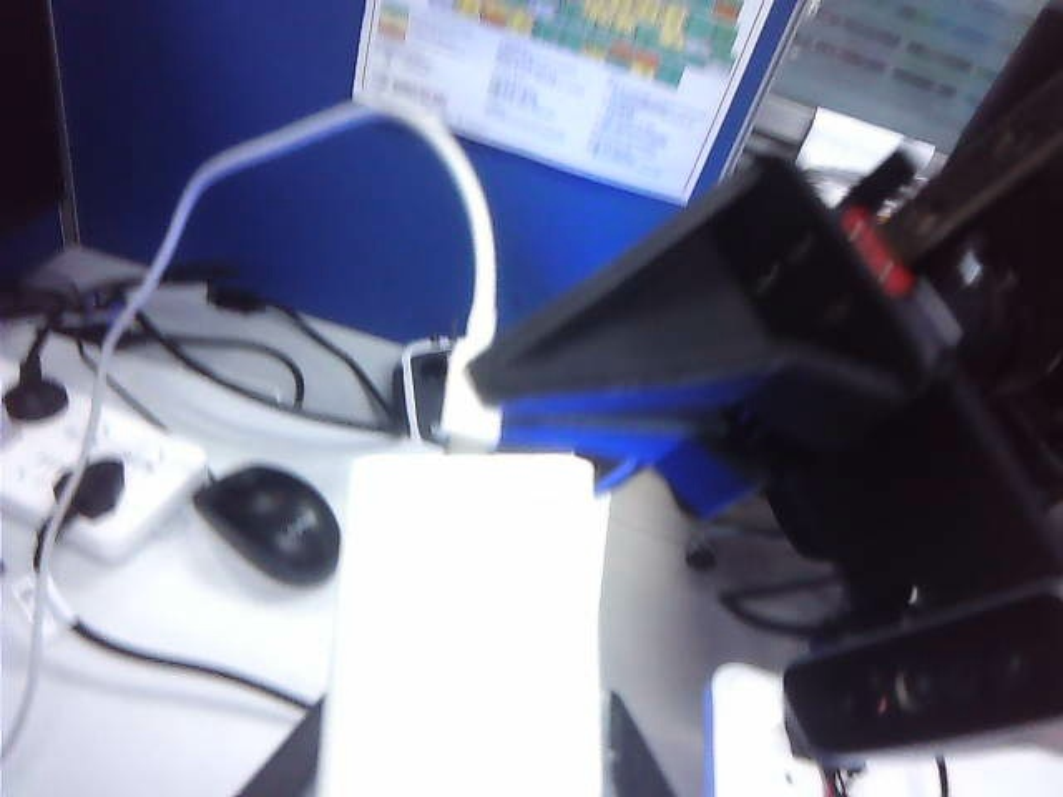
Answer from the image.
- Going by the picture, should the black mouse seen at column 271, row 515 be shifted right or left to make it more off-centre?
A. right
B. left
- B
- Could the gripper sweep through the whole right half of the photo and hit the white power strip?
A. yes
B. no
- B
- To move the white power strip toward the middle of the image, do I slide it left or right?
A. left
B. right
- B
